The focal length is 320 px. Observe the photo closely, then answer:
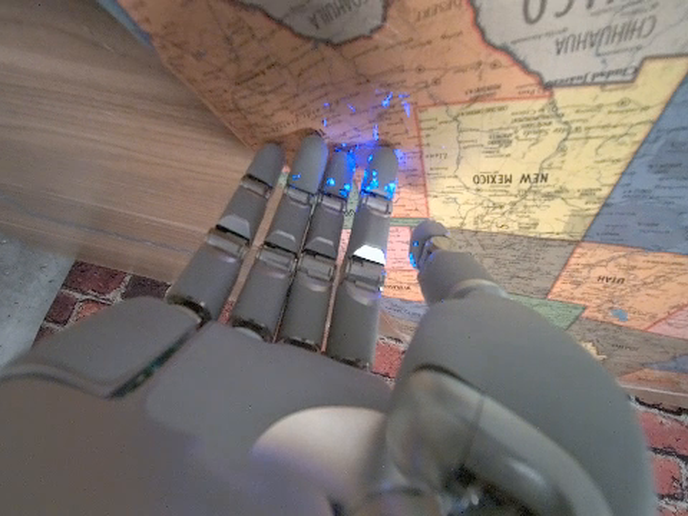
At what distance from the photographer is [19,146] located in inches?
9.10

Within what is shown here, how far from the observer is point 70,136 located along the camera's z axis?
20.2 centimetres

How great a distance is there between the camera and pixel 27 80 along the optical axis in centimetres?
16.2

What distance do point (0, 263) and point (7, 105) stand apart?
573mm

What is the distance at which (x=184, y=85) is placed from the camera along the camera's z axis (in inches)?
5.58

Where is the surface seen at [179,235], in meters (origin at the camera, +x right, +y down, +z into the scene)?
(-0.179, -0.022, 0.337)

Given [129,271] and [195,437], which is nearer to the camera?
[195,437]

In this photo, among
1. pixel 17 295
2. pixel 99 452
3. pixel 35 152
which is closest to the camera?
pixel 99 452

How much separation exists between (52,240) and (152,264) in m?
0.17

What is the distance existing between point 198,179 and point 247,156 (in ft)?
0.19

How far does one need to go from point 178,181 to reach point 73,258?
58.0 cm

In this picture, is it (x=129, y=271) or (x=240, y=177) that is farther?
(x=129, y=271)

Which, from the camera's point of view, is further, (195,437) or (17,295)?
(17,295)

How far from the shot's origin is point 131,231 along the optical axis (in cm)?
36.7

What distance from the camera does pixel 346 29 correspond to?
0.10 m

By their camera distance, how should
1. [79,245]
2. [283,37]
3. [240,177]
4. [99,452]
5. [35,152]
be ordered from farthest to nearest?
[79,245] > [35,152] > [240,177] > [283,37] > [99,452]

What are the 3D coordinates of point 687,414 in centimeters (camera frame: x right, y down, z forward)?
(64.1, 27.3, 62.6)

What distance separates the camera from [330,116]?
0.13 m

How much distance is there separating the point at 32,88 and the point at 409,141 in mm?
202

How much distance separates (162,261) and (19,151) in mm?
249

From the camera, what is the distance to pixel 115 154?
21.1 centimetres

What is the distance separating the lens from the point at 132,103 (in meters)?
0.16

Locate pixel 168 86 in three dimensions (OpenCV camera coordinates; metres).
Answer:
(-0.081, -0.073, 0.145)
